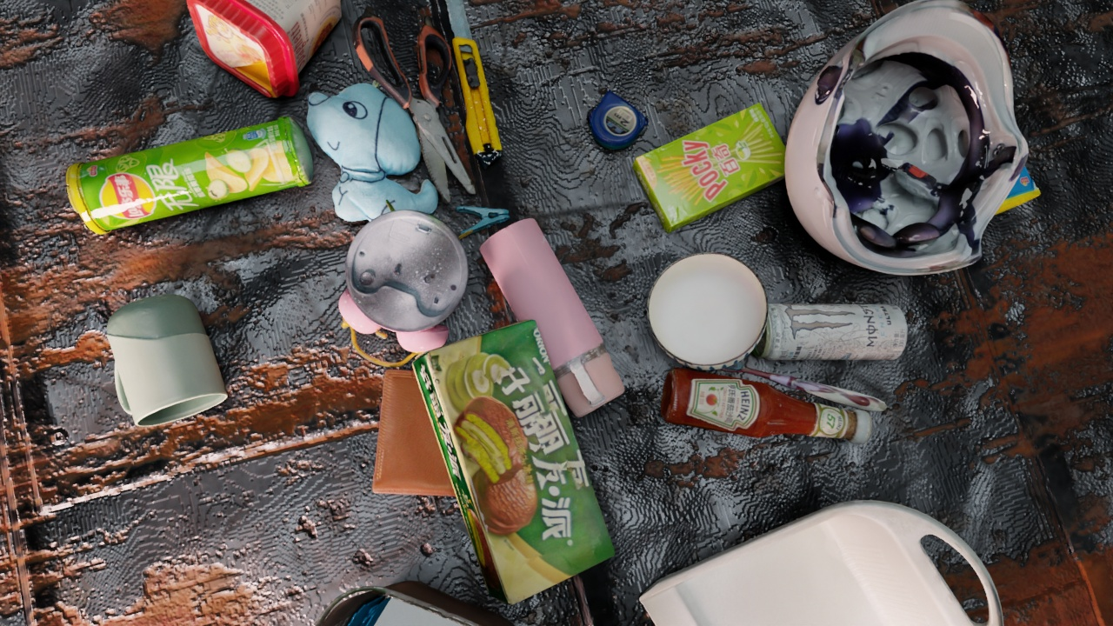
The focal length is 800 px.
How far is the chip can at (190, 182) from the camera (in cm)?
79.3
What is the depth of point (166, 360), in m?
0.718
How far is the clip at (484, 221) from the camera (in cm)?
83.7
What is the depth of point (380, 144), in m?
0.798
